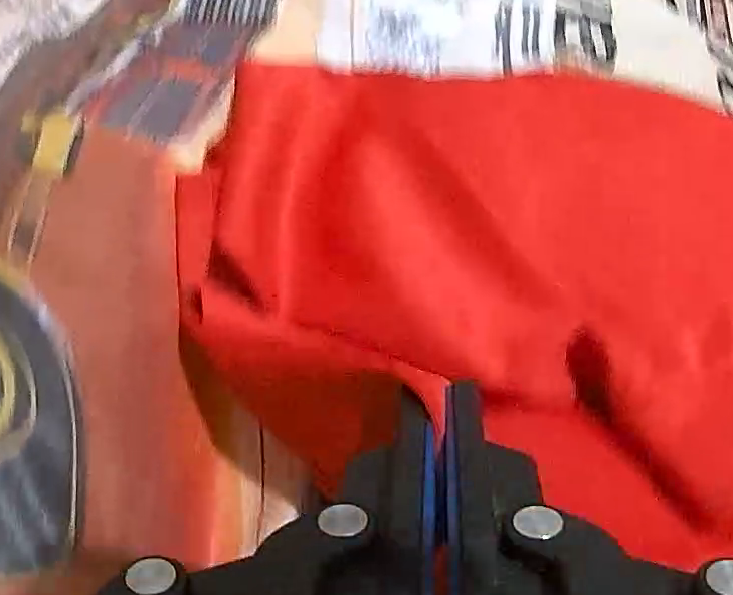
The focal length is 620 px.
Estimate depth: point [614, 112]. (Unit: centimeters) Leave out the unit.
28.6
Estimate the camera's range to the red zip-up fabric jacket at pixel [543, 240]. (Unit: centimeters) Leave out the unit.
24.1
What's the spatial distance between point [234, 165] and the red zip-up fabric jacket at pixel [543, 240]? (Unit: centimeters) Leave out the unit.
13.5
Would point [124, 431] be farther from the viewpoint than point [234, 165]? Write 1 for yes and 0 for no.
0
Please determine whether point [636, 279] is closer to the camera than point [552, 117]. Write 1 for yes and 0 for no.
1
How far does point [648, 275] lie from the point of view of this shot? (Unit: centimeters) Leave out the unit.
24.1
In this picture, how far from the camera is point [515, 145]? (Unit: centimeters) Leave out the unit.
26.2
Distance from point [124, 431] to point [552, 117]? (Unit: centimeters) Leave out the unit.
23.3
